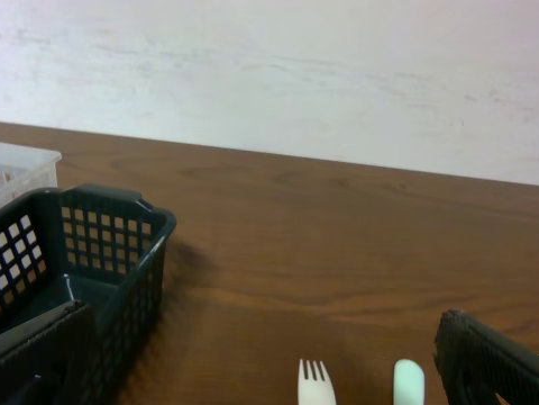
How far must I translate sideways so my jaws align with the black basket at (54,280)? -> 19.0 centimetres to the left, roughly.
How far must I translate sideways so my jaws align with the fork? -> 3.8 centimetres to the right, roughly.
To center the gripper's aim on the fork, which vertical direction in the camera picture? -> Camera frame says down.
